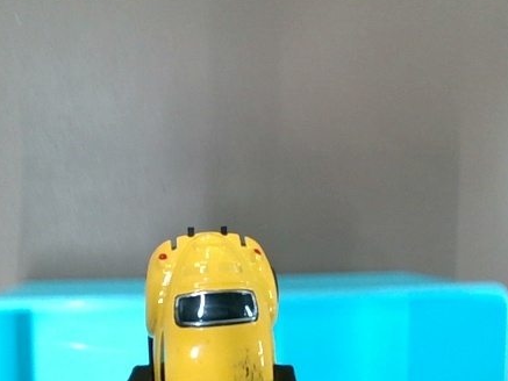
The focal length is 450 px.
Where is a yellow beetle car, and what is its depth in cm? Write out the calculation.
Pixel: (212, 295)
Endpoints: (153, 361), (274, 360)
Span in the image = sqrt((274 - 153)^2 + (361 - 360)^2) = 121 px
Physical span ≈ 4.0 cm
Depth = focal length * physical span / span in the image = 450 * 4.0 / 121 = 14.9 cm
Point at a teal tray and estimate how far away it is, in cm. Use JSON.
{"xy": [406, 351], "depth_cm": 36.9}
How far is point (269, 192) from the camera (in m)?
0.342
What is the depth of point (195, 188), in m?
0.333
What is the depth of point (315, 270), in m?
0.351
